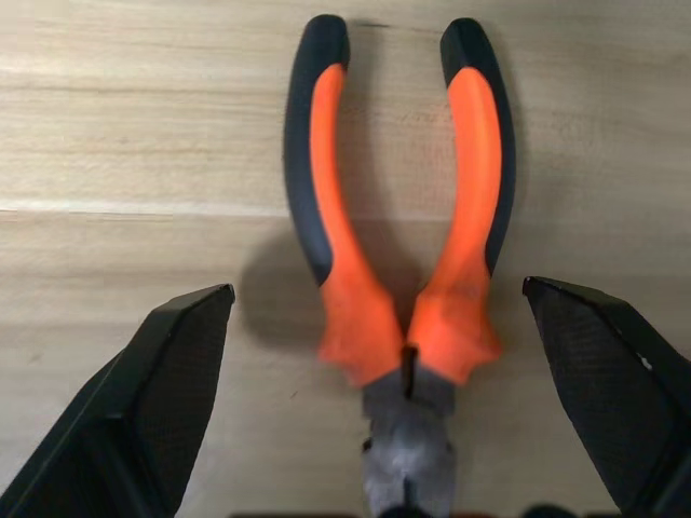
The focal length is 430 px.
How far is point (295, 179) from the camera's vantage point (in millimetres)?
103

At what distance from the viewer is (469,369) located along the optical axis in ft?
0.314

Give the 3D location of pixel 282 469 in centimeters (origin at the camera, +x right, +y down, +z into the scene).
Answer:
(-1.5, 5.4, 10.8)

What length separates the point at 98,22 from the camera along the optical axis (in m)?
0.117

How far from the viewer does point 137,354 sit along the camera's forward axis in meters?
0.068

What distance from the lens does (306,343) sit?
0.111 m

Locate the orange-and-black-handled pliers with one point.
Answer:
(363, 315)

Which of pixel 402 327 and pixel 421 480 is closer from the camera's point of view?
pixel 421 480

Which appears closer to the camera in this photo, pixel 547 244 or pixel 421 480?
pixel 421 480

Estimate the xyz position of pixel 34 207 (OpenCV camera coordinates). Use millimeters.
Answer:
(-82, -14, 112)

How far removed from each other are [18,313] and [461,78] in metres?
0.130

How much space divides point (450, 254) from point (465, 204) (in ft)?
0.045

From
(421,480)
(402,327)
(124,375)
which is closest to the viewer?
(124,375)

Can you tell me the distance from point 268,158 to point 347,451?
0.263 feet

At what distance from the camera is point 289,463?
0.355ft

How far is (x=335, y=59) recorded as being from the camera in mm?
104

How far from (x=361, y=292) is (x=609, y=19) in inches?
4.46

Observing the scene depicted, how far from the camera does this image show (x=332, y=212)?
0.100 m
